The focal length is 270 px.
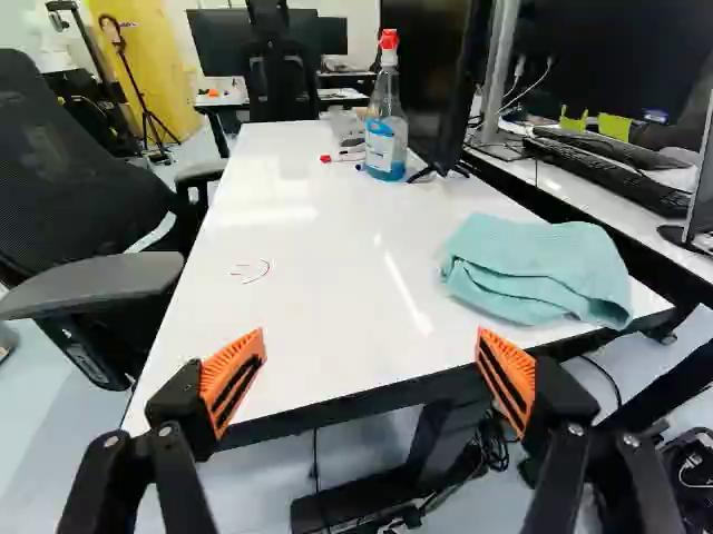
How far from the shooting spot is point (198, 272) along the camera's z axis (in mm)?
358

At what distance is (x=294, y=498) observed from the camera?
76.1 cm

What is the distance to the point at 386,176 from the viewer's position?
61.8 cm

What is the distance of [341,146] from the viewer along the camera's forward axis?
82.2 cm

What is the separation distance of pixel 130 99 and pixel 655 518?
5.271 m

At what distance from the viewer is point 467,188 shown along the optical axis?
591 mm

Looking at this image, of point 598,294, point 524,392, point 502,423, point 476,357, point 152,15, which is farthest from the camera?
point 152,15

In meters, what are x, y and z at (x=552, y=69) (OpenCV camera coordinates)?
(0.458, -0.514, 0.642)

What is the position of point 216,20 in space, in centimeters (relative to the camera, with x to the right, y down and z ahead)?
(-80.1, -138.0, 138.8)

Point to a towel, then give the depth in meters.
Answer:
(536, 273), 0.318 meters

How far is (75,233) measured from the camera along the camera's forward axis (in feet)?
1.504

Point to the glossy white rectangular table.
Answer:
(323, 234)

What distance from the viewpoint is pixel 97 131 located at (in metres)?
2.824

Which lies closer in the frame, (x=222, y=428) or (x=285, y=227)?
(x=222, y=428)

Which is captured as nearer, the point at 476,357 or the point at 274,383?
the point at 476,357

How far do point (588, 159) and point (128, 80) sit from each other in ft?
16.586

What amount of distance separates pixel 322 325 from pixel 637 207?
654 millimetres

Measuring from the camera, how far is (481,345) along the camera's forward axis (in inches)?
6.82

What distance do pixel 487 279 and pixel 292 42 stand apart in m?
1.597
